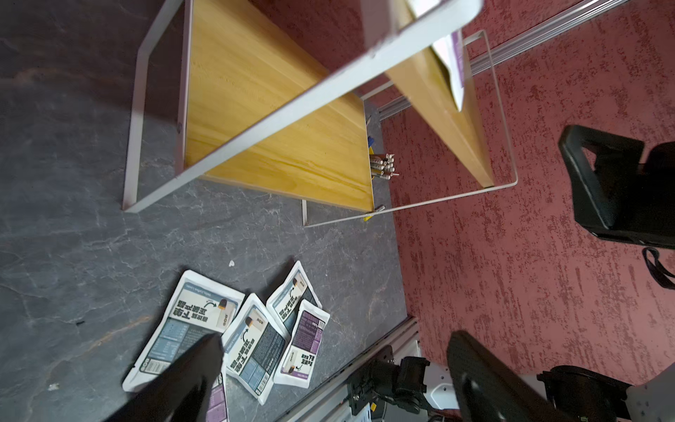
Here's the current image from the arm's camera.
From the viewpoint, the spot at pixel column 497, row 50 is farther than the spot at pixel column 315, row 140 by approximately 38.7 centimeters.
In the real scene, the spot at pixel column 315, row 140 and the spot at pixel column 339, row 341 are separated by 41.3 centimeters, point to point.
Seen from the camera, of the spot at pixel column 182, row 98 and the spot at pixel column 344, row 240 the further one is the spot at pixel column 344, row 240.
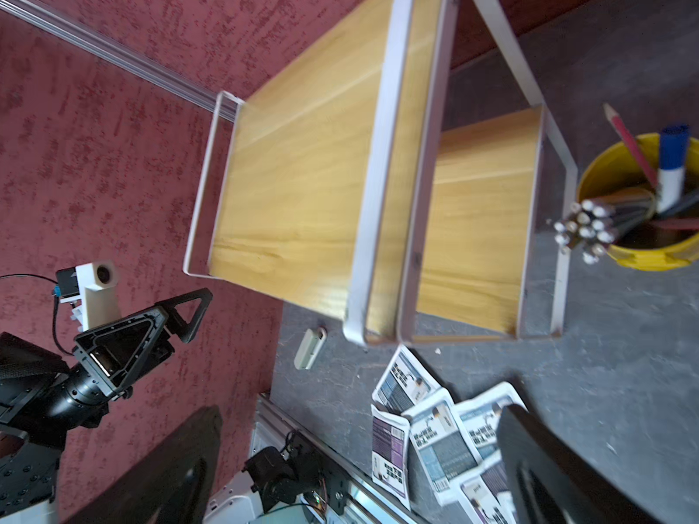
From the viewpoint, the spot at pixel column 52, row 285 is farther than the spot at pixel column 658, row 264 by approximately 33.9 centimeters.
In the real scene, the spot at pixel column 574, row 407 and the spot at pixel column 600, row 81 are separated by 37.9 centimeters, point to point.
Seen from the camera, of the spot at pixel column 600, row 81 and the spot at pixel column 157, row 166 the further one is the spot at pixel column 157, row 166.
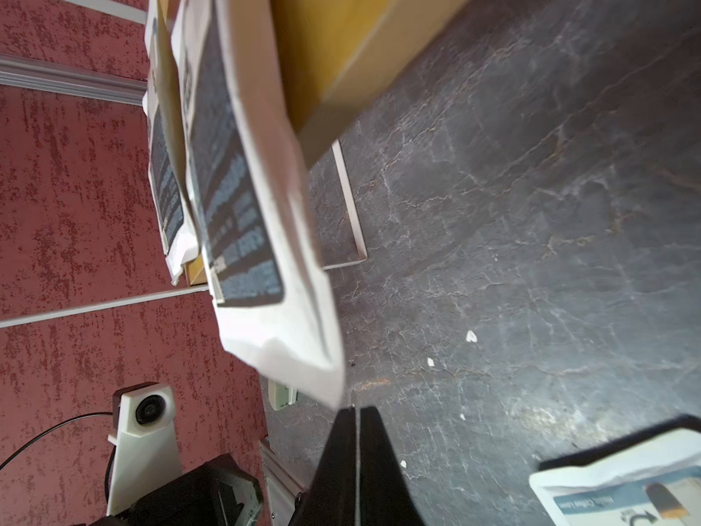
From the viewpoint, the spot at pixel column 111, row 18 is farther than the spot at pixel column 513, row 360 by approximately 26.7 centimeters.
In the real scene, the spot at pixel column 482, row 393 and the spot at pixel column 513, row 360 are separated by 3.7 centimeters, point to point.
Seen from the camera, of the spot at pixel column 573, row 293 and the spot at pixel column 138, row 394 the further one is the spot at pixel column 138, row 394.
